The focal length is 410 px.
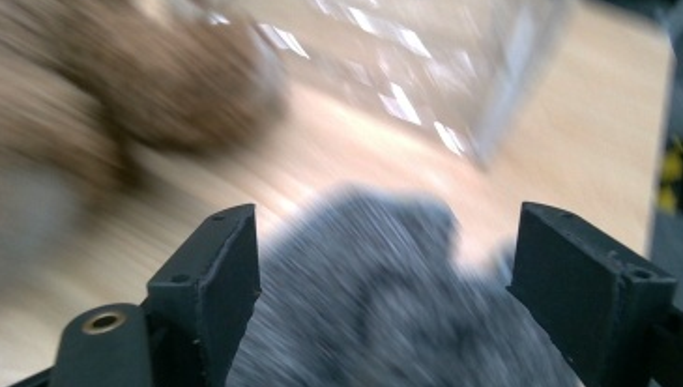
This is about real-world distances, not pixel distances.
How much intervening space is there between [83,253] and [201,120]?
87mm

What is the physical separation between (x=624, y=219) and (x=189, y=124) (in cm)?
25.8

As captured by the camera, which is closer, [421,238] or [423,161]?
[421,238]

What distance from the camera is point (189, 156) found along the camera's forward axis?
9.15 inches

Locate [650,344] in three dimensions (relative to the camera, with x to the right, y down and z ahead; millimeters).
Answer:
(53, 26, 68)

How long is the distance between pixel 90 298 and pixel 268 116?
13.8 centimetres

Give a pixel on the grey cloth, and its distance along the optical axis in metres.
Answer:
[393, 341], 0.181 metres

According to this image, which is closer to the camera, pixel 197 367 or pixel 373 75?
pixel 197 367

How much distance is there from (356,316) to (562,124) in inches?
8.10

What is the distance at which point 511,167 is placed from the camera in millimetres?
253

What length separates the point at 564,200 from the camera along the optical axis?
242 mm

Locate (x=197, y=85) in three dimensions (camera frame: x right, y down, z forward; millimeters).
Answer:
(-76, -57, 216)

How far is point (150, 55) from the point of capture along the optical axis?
20.7 centimetres

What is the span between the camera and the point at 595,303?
0.072 metres

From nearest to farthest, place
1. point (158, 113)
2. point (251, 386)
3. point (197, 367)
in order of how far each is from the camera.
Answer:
point (197, 367)
point (251, 386)
point (158, 113)

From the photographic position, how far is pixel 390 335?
182mm

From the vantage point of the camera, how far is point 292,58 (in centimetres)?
29.2

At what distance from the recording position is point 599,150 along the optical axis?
0.270 meters
